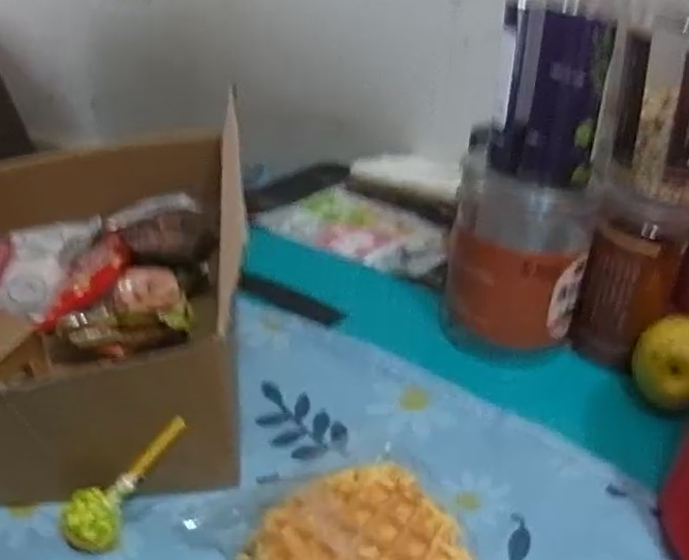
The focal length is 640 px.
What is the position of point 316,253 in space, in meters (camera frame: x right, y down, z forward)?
(-0.021, -0.020, 0.482)

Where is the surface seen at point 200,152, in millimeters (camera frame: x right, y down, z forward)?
(-97, -90, 427)

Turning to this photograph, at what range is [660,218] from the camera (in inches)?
12.67

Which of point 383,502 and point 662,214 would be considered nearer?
point 383,502

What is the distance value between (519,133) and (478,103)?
0.834 feet

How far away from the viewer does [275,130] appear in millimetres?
724

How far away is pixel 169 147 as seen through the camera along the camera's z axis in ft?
1.385

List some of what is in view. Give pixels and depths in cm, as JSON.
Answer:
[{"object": "yellow stick", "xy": [94, 518], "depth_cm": 23.7}, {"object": "open cardboard box", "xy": [73, 435], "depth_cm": 24.0}, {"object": "green apple", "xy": [678, 358], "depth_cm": 31.4}]

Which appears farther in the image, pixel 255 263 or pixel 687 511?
pixel 255 263

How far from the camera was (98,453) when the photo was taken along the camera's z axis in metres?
0.250

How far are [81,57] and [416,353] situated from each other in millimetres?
820

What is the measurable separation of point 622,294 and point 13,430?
0.325 meters

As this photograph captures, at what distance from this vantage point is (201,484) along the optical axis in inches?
10.80

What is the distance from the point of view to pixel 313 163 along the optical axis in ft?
2.321

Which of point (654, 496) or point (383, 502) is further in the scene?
point (654, 496)

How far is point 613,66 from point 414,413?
20.9cm

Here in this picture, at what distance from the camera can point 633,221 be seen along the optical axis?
0.330 m

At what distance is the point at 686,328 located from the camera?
0.321m
